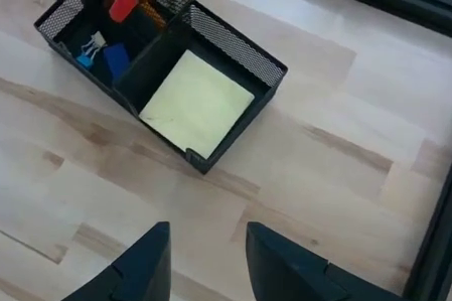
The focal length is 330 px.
How far do the arm's fingertips sit from the organizer @ [189, 29]?
1: 409 millimetres
2: 255 millimetres
2
